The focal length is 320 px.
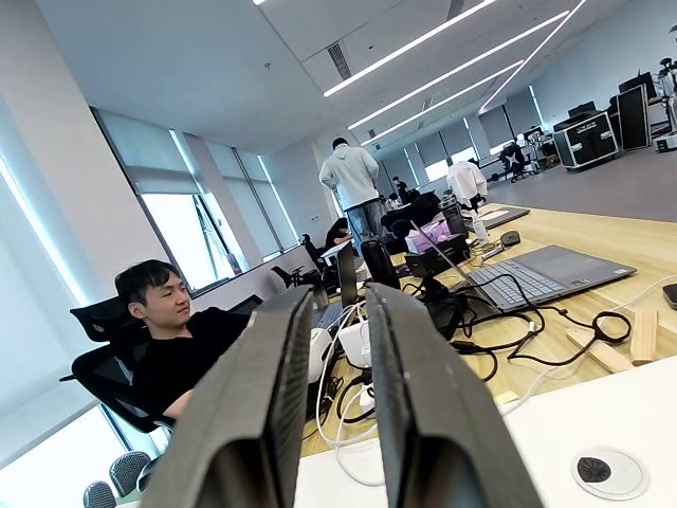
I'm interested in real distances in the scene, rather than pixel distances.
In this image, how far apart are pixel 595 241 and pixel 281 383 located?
38.44 inches

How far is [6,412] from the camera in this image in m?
1.235

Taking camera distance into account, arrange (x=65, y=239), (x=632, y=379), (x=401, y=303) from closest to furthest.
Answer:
(x=401, y=303), (x=632, y=379), (x=65, y=239)

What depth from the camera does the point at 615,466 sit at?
28.4cm

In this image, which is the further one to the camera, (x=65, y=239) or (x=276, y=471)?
(x=65, y=239)

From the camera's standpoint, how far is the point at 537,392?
1.372ft

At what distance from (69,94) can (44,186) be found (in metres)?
0.590

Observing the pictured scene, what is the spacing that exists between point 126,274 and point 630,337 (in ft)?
3.972

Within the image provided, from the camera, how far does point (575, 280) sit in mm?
627

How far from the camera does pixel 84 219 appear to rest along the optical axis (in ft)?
4.902

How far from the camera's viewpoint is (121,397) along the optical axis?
3.275 feet

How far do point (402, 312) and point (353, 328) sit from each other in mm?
566

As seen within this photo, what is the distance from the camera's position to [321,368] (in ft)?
2.128

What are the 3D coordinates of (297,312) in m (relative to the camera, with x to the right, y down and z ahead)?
(-0.010, 0.010, 0.082)

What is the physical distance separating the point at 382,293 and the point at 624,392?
0.419 meters

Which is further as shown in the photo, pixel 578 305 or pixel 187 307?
pixel 187 307

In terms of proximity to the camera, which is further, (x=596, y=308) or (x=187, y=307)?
(x=187, y=307)

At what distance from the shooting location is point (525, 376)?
45.8 cm

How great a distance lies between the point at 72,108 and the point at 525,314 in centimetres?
219.8

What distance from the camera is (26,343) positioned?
1.385 metres

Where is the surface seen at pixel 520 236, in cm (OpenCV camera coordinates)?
(63.5, -12.8, 111.7)

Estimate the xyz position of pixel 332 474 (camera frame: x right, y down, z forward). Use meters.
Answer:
(-0.007, 0.265, 0.424)

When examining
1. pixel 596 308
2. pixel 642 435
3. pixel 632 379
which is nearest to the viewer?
pixel 642 435
